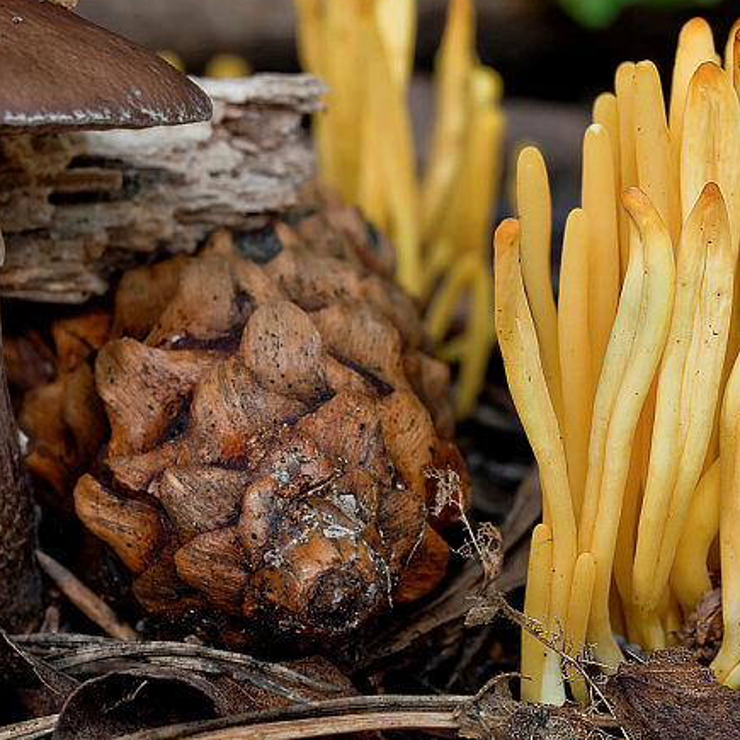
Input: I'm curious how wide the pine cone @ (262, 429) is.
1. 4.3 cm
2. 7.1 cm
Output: 1
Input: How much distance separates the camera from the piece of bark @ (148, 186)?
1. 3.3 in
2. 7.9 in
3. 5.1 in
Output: 2
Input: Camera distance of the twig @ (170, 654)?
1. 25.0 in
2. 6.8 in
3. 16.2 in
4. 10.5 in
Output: 2
